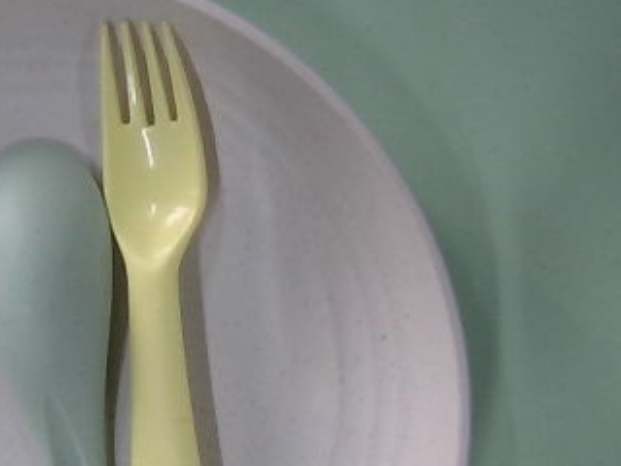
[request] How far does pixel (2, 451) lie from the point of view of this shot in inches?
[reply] 8.7 in
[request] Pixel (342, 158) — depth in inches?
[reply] 7.9 in
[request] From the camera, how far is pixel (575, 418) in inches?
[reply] 8.9 in
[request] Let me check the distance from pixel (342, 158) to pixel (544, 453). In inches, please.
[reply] 3.5 in
